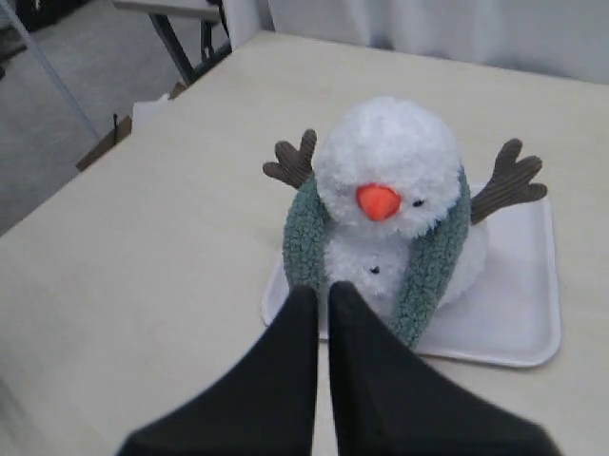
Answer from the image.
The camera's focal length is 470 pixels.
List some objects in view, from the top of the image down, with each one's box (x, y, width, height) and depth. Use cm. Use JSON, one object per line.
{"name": "white snowman plush toy", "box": [264, 97, 283, 249], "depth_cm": 31.0}
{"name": "white tray", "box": [262, 198, 299, 170], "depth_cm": 40.1}

